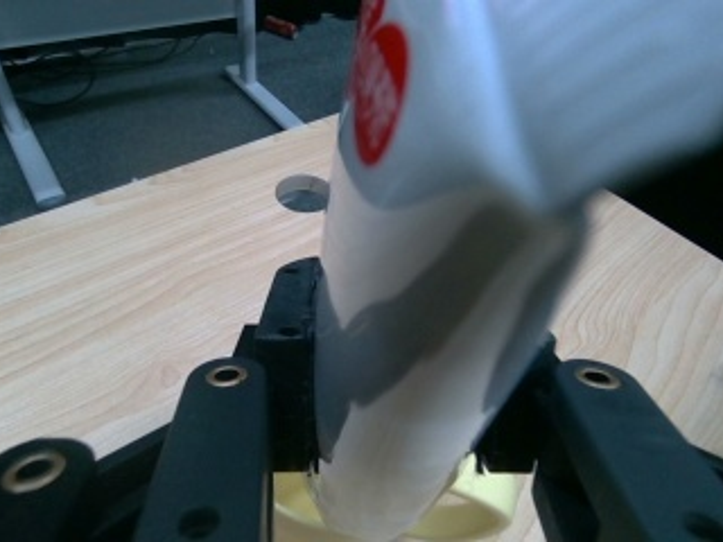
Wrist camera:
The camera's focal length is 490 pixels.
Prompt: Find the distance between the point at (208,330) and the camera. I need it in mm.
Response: It's about 309 millimetres away.

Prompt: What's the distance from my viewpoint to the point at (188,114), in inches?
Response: About 62.6 inches.

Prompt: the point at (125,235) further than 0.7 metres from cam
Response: nope

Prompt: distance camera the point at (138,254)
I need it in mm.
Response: Close to 342 millimetres.

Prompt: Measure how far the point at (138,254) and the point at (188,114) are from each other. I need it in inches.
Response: Approximately 55.5 inches.

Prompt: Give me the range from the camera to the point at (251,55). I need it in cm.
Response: Somewhere near 169.3 centimetres.

